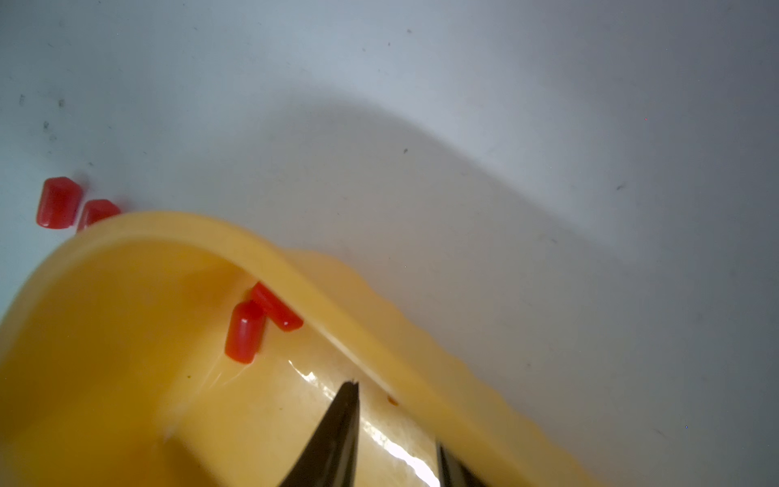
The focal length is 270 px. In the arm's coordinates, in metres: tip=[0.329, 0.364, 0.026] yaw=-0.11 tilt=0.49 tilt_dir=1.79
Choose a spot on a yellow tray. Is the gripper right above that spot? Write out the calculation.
Yellow tray: at (171, 432)
Spot straight below the gripper: (399, 374)
Error right in the picture ≈ -0.103 m
Error up in the picture ≈ -0.032 m
Picture right, in the arm's axes = (cos(yaw), sin(yaw)) = (cos(-0.11), sin(-0.11)) = (0.994, -0.110)
Picture up, in the arm's axes = (-sin(yaw), cos(yaw)) = (0.110, 0.994)
Move = error right × picture right + error up × picture up = -0.103 × (0.994, -0.110) + (-0.032) × (0.110, 0.994) = (-0.106, -0.020) m
New position = tip + move = (0.329, 0.364) + (-0.106, -0.020) = (0.223, 0.344) m
Distance to move = √((-0.106)² + (-0.020)²) = 0.108 m
Lined up (within 0.02 m)? 0.108 ≥ 0.02, so no
